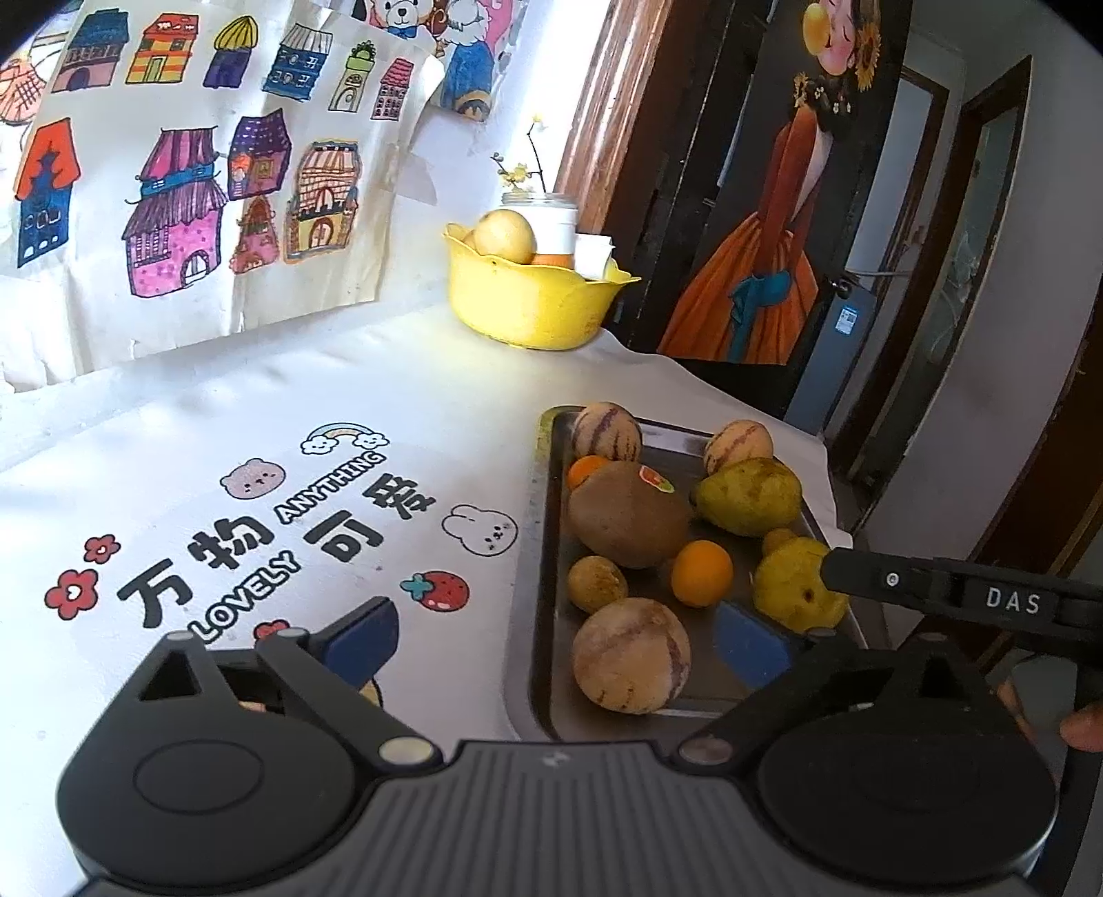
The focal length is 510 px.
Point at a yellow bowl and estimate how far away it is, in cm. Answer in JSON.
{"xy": [534, 306], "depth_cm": 46.4}
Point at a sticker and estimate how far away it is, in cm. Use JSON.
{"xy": [653, 477], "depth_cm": 26.4}
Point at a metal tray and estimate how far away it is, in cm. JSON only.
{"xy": [545, 705], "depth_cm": 18.8}
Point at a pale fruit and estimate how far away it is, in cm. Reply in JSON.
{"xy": [503, 234], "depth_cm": 41.5}
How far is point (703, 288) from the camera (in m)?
0.905
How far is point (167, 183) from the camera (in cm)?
20.5
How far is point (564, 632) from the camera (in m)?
0.225
